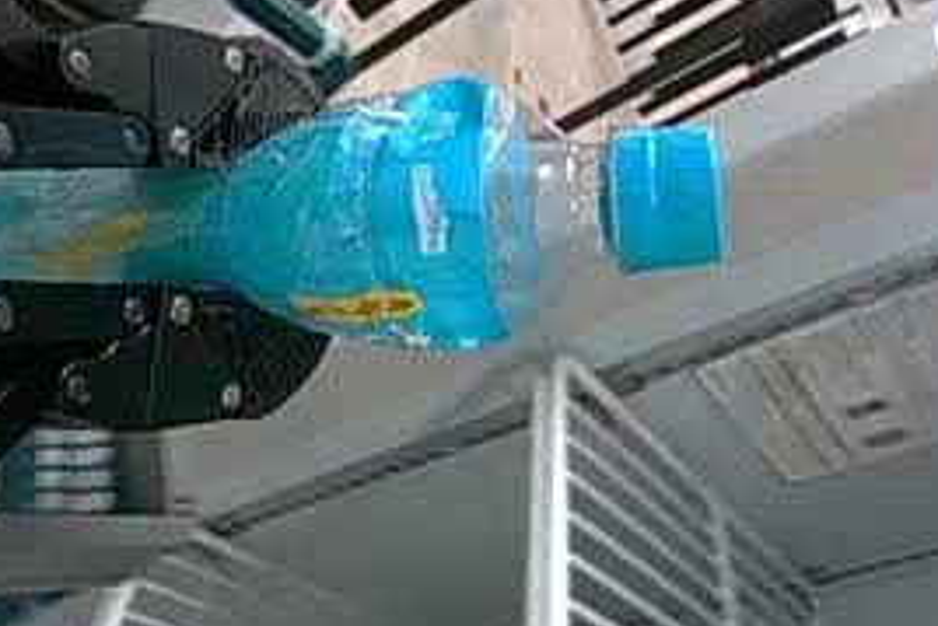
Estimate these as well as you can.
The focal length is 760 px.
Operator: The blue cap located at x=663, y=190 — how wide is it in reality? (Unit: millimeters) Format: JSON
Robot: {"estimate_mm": 17}
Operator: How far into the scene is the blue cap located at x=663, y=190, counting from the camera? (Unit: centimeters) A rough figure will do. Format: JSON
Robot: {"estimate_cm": 11}
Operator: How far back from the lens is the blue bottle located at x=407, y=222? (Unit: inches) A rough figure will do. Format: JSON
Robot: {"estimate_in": 4}
